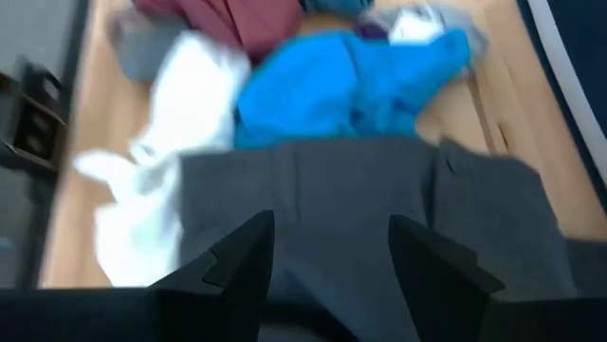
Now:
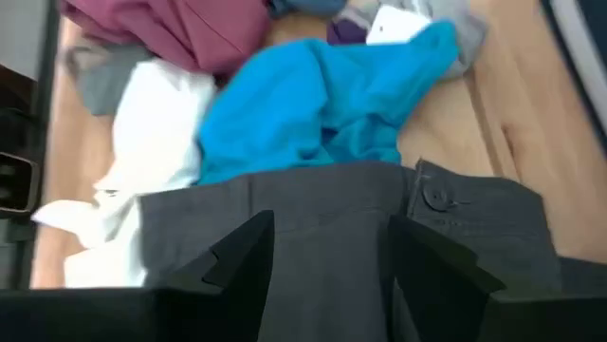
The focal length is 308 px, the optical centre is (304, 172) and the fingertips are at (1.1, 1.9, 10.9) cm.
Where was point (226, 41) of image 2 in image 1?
[266, 27]
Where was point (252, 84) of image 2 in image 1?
[290, 65]
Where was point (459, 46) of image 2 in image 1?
[468, 52]
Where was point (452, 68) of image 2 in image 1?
[462, 71]
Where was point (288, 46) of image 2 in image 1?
[323, 38]
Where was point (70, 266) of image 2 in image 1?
[99, 218]
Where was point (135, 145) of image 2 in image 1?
[174, 108]
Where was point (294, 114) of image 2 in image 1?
[327, 95]
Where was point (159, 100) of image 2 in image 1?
[200, 71]
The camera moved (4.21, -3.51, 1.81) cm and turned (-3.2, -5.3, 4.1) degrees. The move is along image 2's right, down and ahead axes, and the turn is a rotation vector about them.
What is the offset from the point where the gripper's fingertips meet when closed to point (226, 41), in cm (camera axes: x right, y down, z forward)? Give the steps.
In image 1: (266, 27)
Lens distortion: small
Corrected for the turn = (266, 27) rotated by (3.2, 5.3, -4.1) degrees = (283, 9)
Shift in x = 283 - 226 = 57 px
Pixels from centre = 283 - 304 = -21 px
Depth = (focal length · move right - pixels from centre · move ahead) / shift = (308 · 4.21 - (-21) · 1.81) / 57 = (1296.68 - (-38.01)) / 57 = 1334.69 / 57 = 23.4 cm
Right of the camera = (x - centre x) · depth / focal length = (226 - 304) · 23.4 / 308 = -5.9 cm
Down from the camera = (y - centre y) · depth / focal length = (41 - 172) · 23.4 / 308 = -10.0 cm
From the fingertips = (right, down, depth) - fingertips = (-5.9, -10.0, 23.4) - (1.1, 1.9, 10.9) = (-7.0, -11.9, 12.5) cm
Between the fingers? no
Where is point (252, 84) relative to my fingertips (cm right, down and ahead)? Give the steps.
In image 1: (290, 65)
Lens distortion: small
Corrected for the turn = (290, 65) rotated by (3.2, 5.3, -4.1) degrees = (310, 46)
Shift in x = 310 - 252 = 58 px
Pixels from centre = 310 - 304 = 6 px
Depth = (focal length · move right - pixels from centre · move ahead) / shift = (308 · 4.21 - 6 · 1.81) / 58 = (1296.68 - 10.86) / 58 = 1285.82 / 58 = 22.2 cm
Right of the camera = (x - centre x) · depth / focal length = (252 - 304) · 22.2 / 308 = -3.7 cm
Down from the camera = (y - centre y) · depth / focal length = (84 - 172) · 22.2 / 308 = -6.3 cm
From the fingertips = (right, down, depth) - fingertips = (-3.7, -6.3, 22.2) - (1.1, 1.9, 10.9) = (-4.8, -8.2, 11.3) cm
Between the fingers? no
